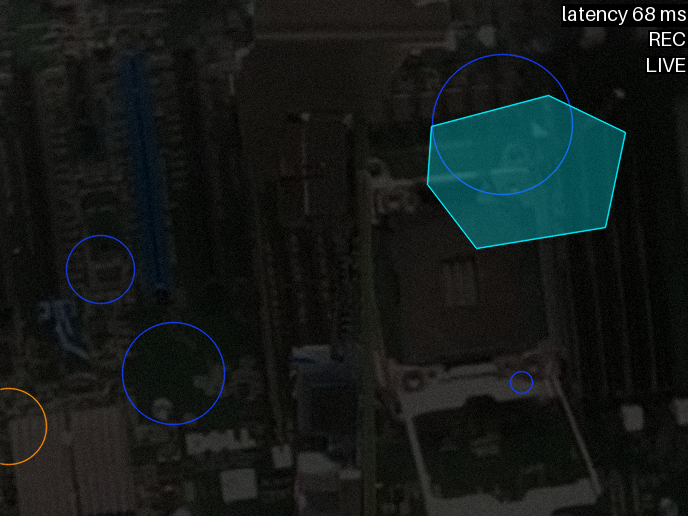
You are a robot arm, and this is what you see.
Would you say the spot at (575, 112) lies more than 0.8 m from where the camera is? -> No
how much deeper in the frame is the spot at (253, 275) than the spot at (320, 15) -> Approximately 0.24 m
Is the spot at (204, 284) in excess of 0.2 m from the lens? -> Yes
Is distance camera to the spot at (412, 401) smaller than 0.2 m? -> No
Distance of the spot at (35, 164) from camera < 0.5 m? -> Yes
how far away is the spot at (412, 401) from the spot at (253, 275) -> Approximately 0.08 m
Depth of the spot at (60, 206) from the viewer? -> Approximately 0.38 m
